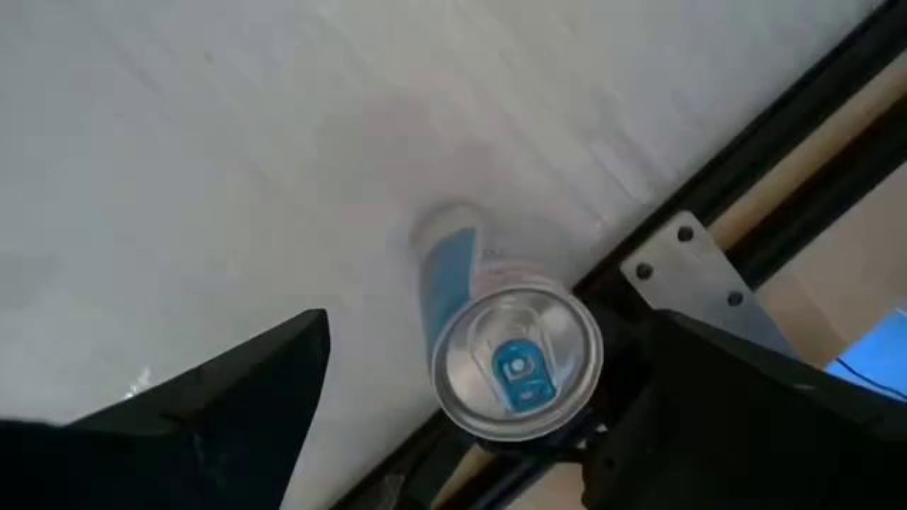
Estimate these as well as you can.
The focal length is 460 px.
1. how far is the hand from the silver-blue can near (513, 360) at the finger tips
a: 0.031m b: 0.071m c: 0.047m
b
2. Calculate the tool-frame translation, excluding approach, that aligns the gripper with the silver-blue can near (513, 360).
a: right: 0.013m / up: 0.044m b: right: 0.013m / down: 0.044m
b
